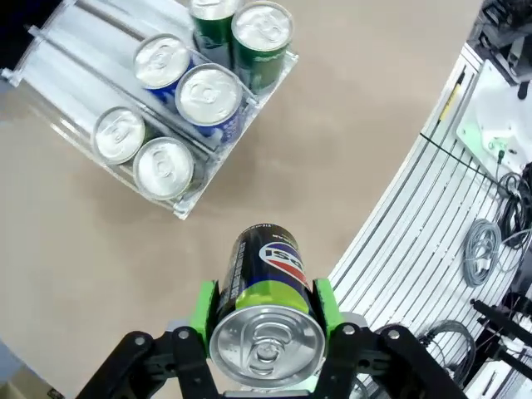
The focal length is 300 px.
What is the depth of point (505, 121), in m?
0.447
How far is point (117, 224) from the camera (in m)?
0.360
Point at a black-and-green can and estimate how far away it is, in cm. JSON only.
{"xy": [263, 24], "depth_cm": 22.3}
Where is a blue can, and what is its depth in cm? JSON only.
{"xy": [209, 91], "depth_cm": 22.3}
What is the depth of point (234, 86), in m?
0.226
